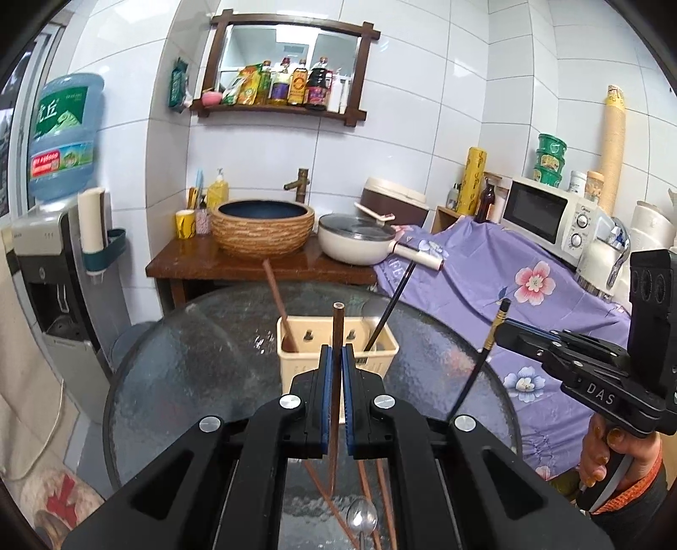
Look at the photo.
Depth reading at the microwave seen at (546, 216)? 0.734 m
Say the depth of the beige utensil holder seen at (302, 362). 0.279 m
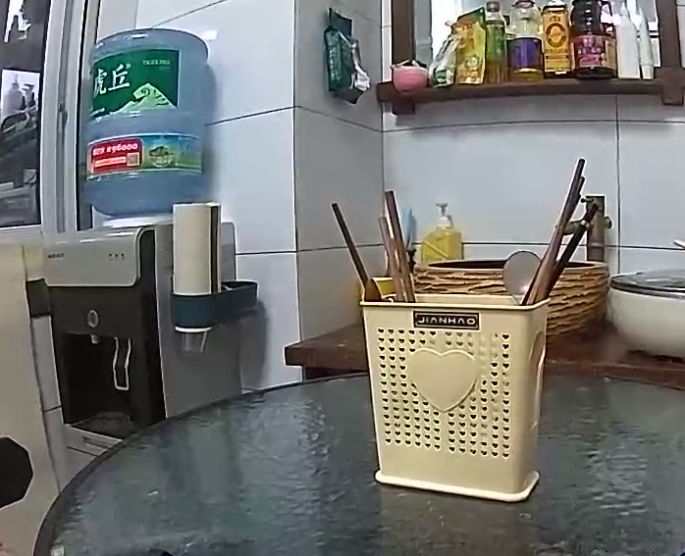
Depth reading at the spot at pixel (305, 80)? 1.236 m
Say the depth of the holder seen at (454, 404). 0.451 m
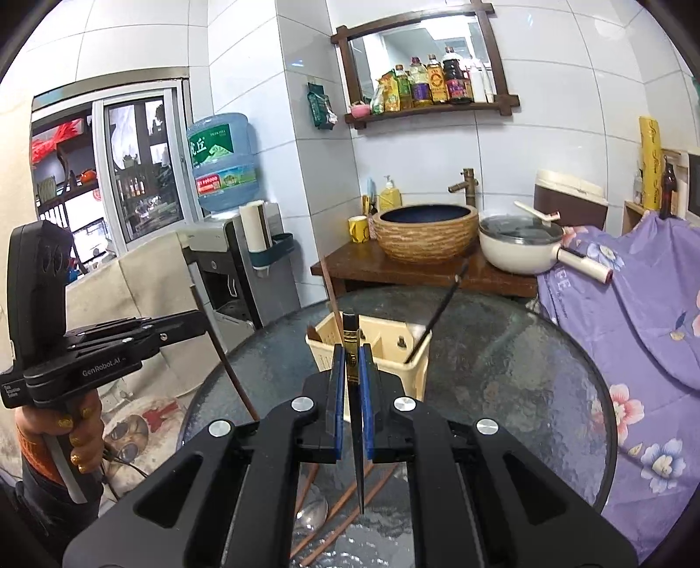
Depth reading at the spot at pixel (416, 431)? 0.061 m
Say the depth of the spot at pixel (369, 158). 1.179 m
